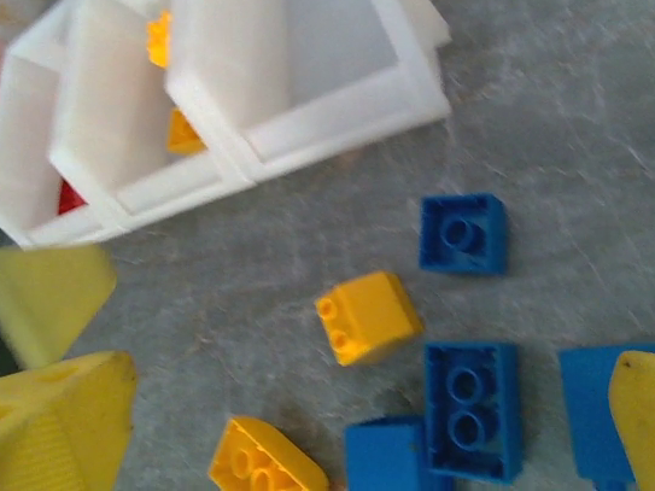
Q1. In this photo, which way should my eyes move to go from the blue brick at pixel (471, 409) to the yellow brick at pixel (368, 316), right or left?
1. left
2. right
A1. 1. left

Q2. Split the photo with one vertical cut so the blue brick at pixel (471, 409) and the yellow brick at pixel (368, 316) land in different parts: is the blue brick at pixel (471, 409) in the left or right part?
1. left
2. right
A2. 2. right

